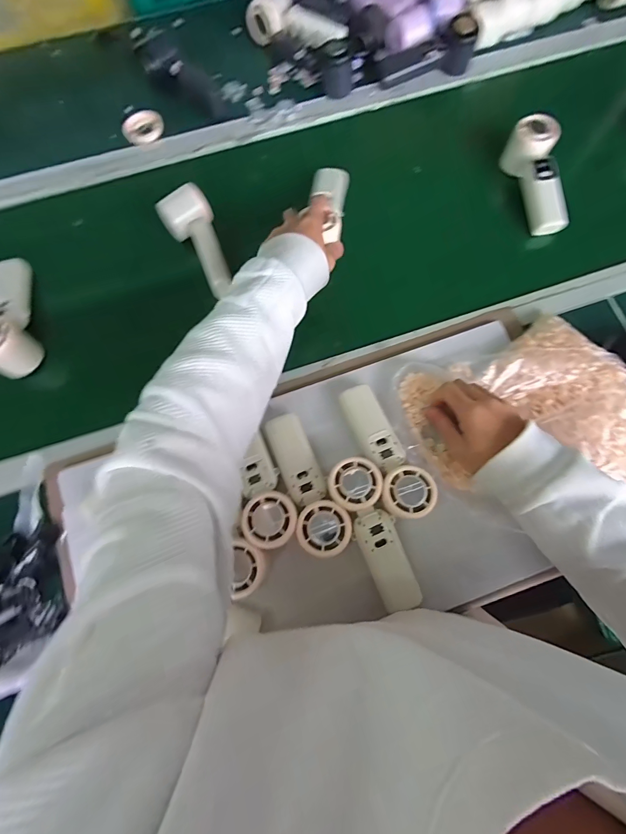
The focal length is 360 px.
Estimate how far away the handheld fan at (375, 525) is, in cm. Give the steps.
Edge pixels: (347, 459), (398, 612)
True size ~ 17.6 cm
Size in pixels = sqrt((398 - 347)**2 + (612 - 459)**2) = 161 px
Depth = focal length * true size / size in pixels = 360 * 17.6 / 161 = 39.4 cm
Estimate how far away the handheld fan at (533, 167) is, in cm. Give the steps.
Edge pixels: (529, 115), (539, 236)
True size ~ 17.9 cm
Size in pixels = sqrt((539 - 529)**2 + (236 - 115)**2) = 121 px
Depth = focal length * true size / size in pixels = 360 * 17.9 / 121 = 53.3 cm
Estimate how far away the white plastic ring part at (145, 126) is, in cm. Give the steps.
Edge pixels: (121, 126), (164, 126)
True size ~ 7.0 cm
Size in pixels = 164 - 121 = 43 px
Depth = focal length * true size / size in pixels = 360 * 7.0 / 43 = 58.6 cm
